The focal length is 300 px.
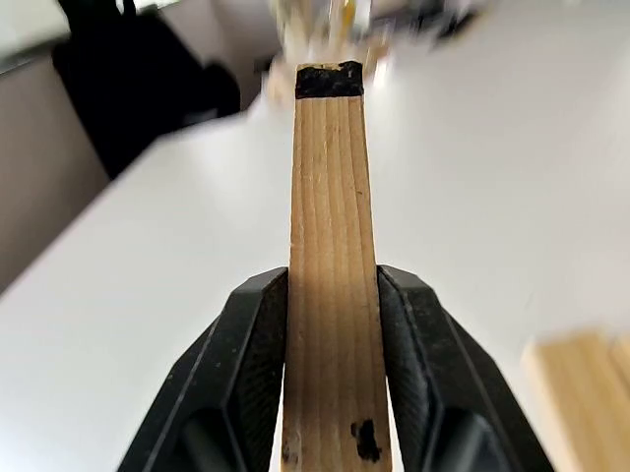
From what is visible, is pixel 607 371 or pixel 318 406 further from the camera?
pixel 607 371

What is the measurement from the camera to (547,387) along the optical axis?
0.452 ft

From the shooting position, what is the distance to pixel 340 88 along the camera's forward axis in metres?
0.121

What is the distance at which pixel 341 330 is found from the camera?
0.084m

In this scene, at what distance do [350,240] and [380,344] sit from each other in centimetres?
3.2

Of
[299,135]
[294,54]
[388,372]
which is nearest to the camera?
[388,372]

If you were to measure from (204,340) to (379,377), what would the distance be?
45 mm

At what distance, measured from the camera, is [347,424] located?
0.076m

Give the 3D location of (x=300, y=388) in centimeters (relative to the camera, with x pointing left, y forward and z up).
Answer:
(0.6, 7.9, -3.6)

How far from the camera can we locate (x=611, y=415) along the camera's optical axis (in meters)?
0.122

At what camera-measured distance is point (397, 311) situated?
7.3 cm

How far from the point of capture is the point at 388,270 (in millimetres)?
91

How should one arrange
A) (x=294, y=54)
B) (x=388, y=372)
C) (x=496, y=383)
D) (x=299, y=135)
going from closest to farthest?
1. (x=496, y=383)
2. (x=388, y=372)
3. (x=299, y=135)
4. (x=294, y=54)

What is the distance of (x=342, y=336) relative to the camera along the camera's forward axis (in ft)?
0.273

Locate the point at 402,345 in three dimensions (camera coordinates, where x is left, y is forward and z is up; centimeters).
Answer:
(-1.7, 6.7, -2.0)

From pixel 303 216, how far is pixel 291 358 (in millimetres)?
45

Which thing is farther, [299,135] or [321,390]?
[299,135]

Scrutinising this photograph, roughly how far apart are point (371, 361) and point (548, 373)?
115mm

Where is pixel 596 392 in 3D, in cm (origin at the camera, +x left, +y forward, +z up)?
(-12.0, 13.0, -6.1)

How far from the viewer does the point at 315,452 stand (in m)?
0.076

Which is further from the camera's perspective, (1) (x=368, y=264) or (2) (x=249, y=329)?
(1) (x=368, y=264)

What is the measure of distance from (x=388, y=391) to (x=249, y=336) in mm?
39
